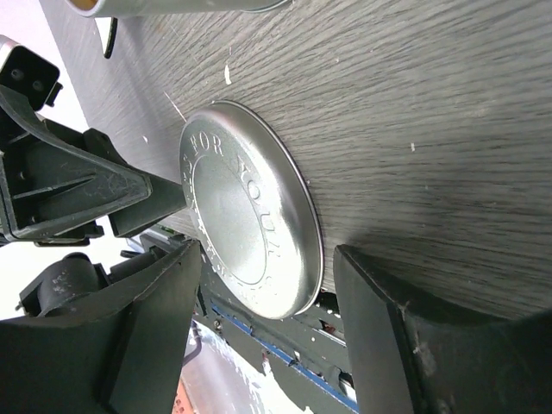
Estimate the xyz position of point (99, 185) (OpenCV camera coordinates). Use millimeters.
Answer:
(-107, -16, 211)

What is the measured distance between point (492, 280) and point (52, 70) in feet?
1.08

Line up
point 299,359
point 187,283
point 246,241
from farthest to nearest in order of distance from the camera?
point 299,359 > point 246,241 > point 187,283

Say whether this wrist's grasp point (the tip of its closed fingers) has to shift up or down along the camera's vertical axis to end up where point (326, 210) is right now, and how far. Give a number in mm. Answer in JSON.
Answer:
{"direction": "up", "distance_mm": 18}

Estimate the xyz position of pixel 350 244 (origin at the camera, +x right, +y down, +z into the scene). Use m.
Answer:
(0.034, 0.014, 0.144)

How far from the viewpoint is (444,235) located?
0.11 m

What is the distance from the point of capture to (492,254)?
0.10 m

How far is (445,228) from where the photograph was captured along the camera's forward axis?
4.15 inches

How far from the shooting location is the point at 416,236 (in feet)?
0.38

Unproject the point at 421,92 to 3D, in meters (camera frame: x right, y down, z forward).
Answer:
(0.043, -0.034, 0.096)

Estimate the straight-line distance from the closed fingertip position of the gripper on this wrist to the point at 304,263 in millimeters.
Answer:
21

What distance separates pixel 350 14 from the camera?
10.5cm

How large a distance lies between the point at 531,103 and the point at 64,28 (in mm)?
556

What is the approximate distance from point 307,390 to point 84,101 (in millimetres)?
528

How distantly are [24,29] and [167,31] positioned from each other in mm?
525

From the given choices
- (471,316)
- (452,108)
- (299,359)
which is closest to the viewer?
(471,316)

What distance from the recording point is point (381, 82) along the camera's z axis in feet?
0.34

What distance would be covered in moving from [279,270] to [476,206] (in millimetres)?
99

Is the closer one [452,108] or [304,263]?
[452,108]

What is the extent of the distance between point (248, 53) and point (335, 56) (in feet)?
0.17

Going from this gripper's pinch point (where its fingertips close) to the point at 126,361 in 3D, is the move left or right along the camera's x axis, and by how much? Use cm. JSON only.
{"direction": "left", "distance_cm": 3.1}

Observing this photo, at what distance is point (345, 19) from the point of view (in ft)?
0.35

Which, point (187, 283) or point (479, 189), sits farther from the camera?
point (187, 283)

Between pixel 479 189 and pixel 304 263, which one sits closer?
pixel 479 189

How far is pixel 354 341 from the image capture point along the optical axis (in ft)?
0.38

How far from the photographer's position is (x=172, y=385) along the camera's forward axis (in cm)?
11.2

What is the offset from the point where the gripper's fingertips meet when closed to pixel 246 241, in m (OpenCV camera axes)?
(-0.012, 0.000, 0.041)
